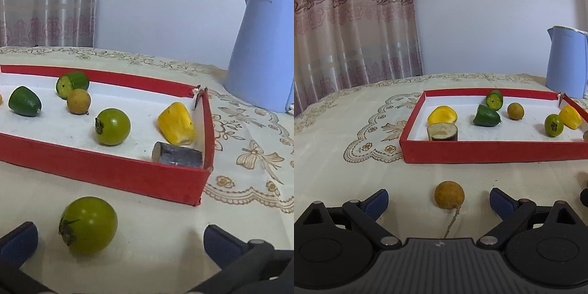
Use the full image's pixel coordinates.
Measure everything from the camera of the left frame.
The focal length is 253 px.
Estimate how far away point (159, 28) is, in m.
1.10
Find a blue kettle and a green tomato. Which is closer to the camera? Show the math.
Blue kettle: at (273, 56), depth ≈ 35.4 cm
Green tomato: at (88, 225), depth ≈ 11.8 cm
Compare the depths: 11.8 < 35.4
Closer to the camera: green tomato
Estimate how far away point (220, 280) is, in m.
0.06
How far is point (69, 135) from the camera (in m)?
0.26
